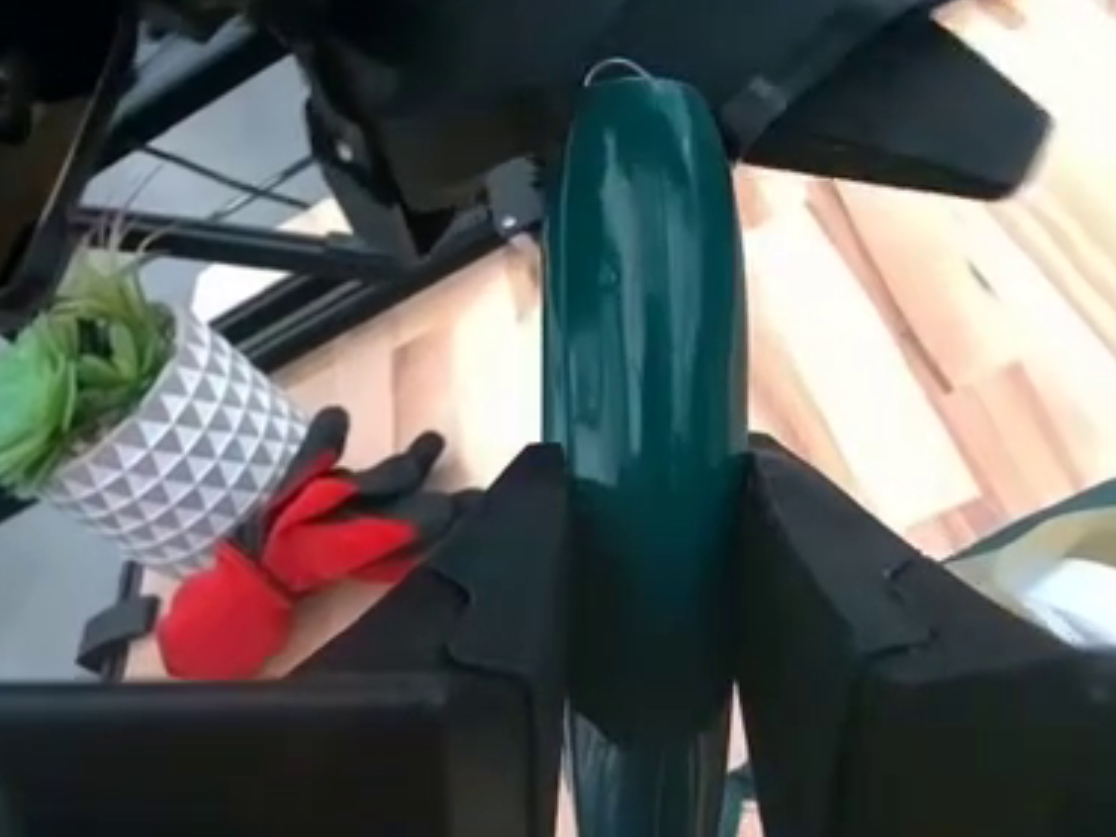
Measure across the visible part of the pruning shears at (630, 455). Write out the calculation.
Actual size: about 1.7 cm
Edges: (565, 455), (740, 455)
Size in pixels = 740 - 565 = 175 px
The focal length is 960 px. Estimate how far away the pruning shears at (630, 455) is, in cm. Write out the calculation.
Depth = focal length * actual size / size in pixels = 960 * 1.7 / 175 = 9.3 cm
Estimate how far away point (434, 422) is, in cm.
56.8
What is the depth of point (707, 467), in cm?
9.4
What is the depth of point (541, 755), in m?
0.070
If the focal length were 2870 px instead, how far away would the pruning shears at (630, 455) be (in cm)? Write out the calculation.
Depth = focal length * actual size / size in pixels = 2870 * 1.7 / 175 = 27.9 cm
